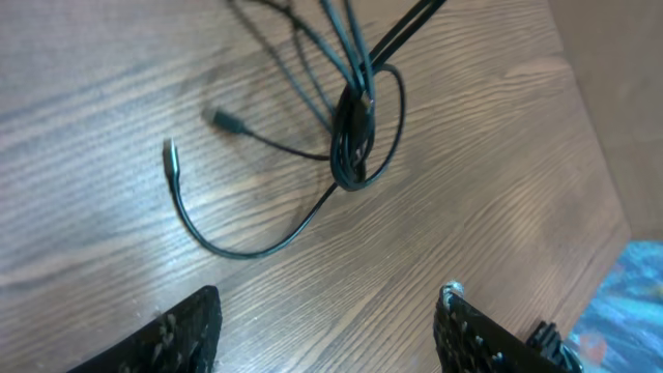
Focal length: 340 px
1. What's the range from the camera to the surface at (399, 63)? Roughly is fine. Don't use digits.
forty-three centimetres
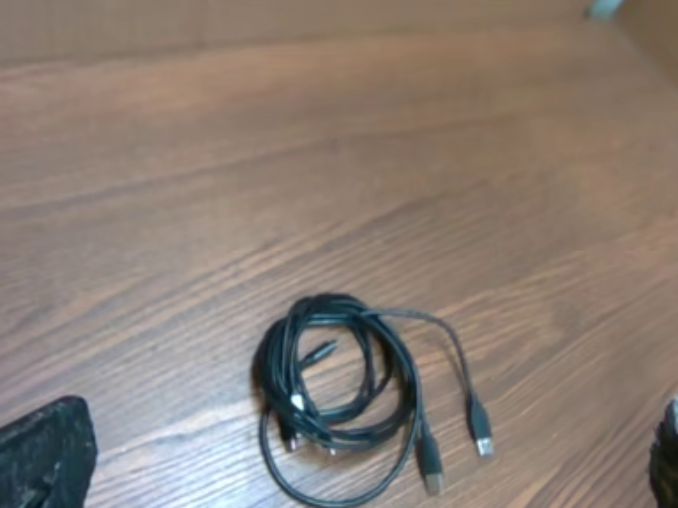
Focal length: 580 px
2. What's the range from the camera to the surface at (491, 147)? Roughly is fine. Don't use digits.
sixty-eight centimetres
